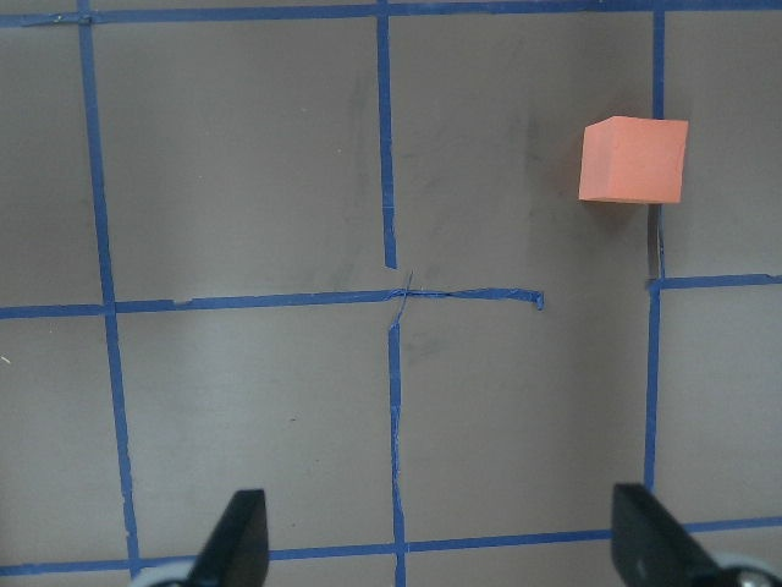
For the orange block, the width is 0.077 m.
